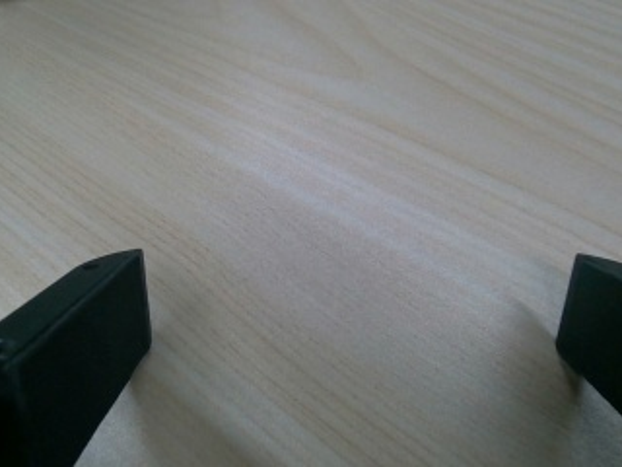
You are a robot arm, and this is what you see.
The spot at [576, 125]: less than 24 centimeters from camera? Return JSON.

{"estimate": true}

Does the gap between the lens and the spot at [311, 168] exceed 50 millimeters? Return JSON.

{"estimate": true}

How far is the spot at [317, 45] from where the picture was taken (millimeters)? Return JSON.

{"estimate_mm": 142}

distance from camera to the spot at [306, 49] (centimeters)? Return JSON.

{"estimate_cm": 14.1}

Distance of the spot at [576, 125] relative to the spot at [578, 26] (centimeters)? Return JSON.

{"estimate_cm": 4.7}

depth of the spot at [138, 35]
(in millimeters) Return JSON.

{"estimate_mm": 143}

